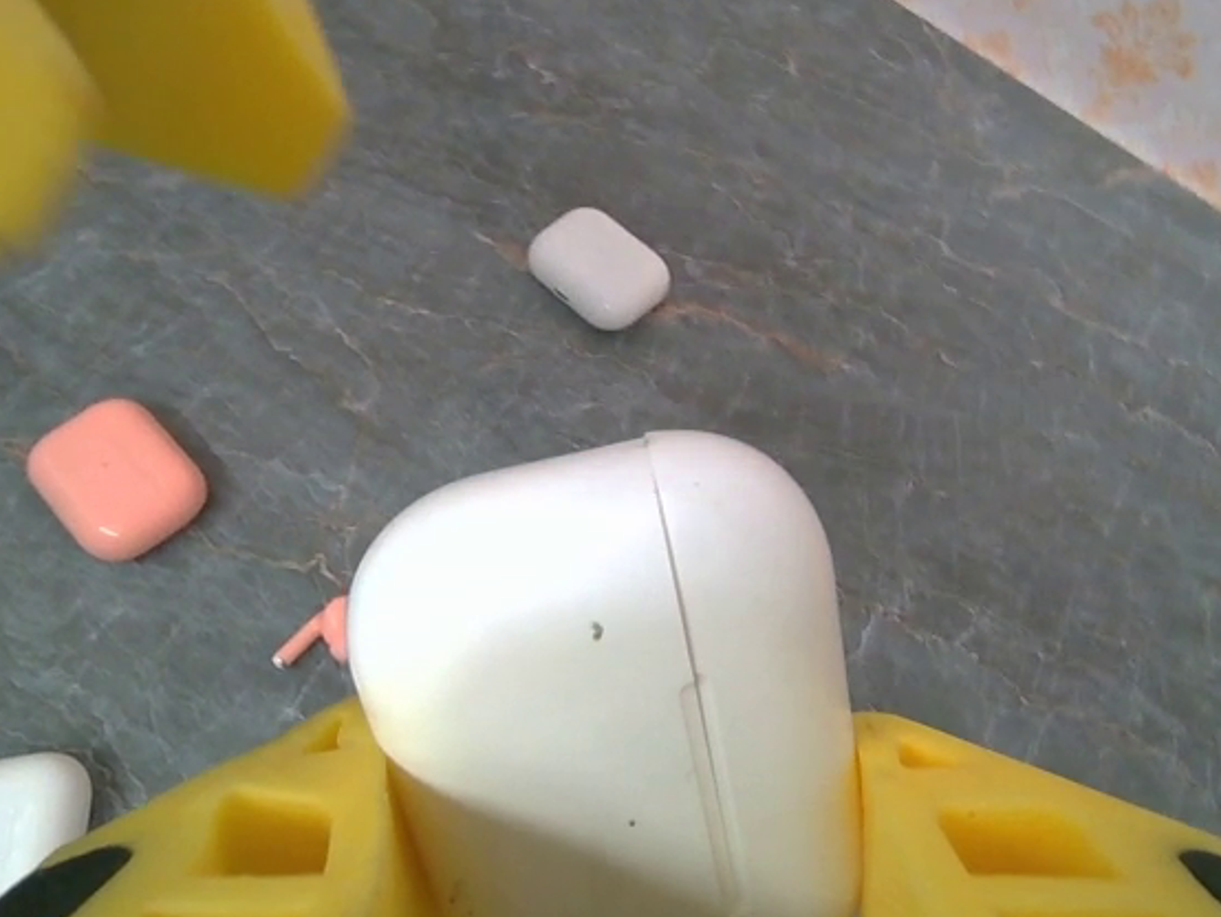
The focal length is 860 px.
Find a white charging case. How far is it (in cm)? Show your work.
Position in the image: (593, 642)
Edge pixels: (380, 743), (844, 685)
Span in pixels = √((844 - 380)² + (743 - 685)²) = 468 px
Physical span ≈ 4.0 cm
Depth = focal length · physical span / span in pixels = 860 · 4.0 / 468 = 7.4 cm
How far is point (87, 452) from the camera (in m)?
0.306
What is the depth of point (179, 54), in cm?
10.4
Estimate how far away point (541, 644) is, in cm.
6.9
